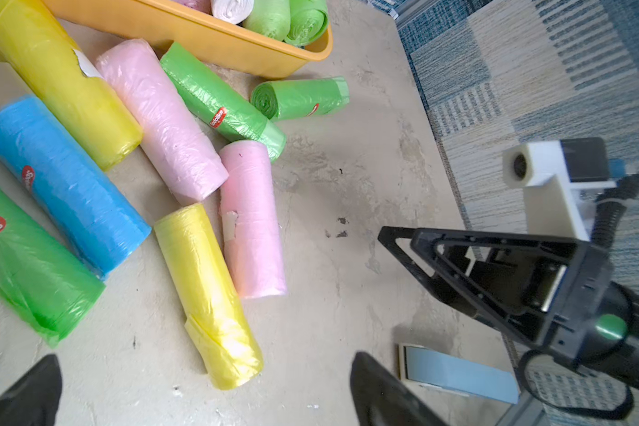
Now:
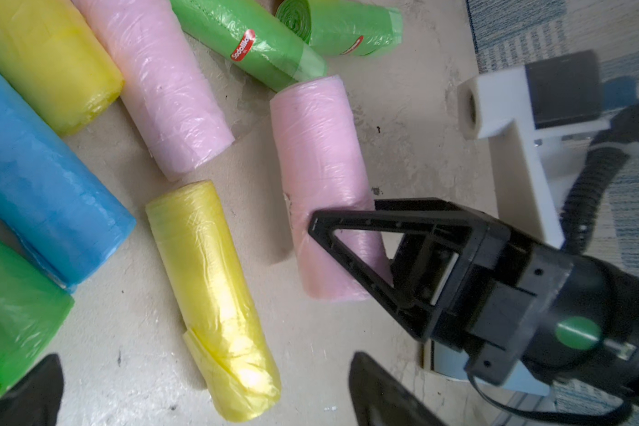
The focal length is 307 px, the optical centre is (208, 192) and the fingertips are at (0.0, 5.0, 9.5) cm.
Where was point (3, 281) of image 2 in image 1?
[61, 264]
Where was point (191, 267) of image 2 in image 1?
[188, 265]
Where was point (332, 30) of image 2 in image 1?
[293, 104]
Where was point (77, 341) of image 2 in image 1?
[103, 325]
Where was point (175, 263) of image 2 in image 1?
[177, 264]
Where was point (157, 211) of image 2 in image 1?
[162, 225]
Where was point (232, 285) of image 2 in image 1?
[219, 279]
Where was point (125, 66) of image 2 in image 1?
[151, 133]
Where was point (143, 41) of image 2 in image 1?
[162, 117]
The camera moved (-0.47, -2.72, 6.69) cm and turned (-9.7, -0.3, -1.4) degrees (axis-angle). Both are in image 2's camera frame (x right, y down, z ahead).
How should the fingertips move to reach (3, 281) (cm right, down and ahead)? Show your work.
Match in image 1: (61, 264)
Lens distortion: small
Without the rotation = (61, 264) rotated by (9.7, 0.3, 1.4) degrees = (65, 207)
Parallax in y = 207 − 281 = -74 px
Pixels from centre = 207 − 192 = 15 px
Depth = (focal length × move down − pixels from centre × move ahead) ÷ parallax = (307 × (-2.72) − 15 × 6.69) ÷ (-74) = (-835.04 − 100.35) ÷ (-74) = -935.39 ÷ (-74) = 12.6 cm
Right of the camera ≈ -8.4 cm
Down from the camera ≈ 3.5 cm
From the fingertips = (right, down, depth) − fingertips = (-8.4, 3.5, 12.6) − (0.0, 5.0, 9.5) = (-8.4, -1.5, 3.1) cm
Between the fingers? no
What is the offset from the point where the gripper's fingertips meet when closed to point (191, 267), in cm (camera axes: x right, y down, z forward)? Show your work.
Match in image 1: (188, 265)
Lens distortion: small
Without the rotation = (188, 265) rotated by (9.7, 0.3, 1.4) degrees = (189, 211)
Parallax in y = 211 − 267 = -56 px
Pixels from centre = 211 − 192 = 19 px
Depth = (focal length × move down − pixels from centre × move ahead) ÷ parallax = (307 × (-2.72) − 19 × 6.69) ÷ (-56) = (-835.04 − 127.11) ÷ (-56) = -962.15 ÷ (-56) = 17.2 cm
Right of the camera ≈ -1.0 cm
Down from the camera ≈ 4.0 cm
From the fingertips = (right, down, depth) − fingertips = (-1.0, 4.0, 17.2) − (0.0, 5.0, 9.5) = (-1.0, -1.0, 7.7) cm
Between the fingers? no
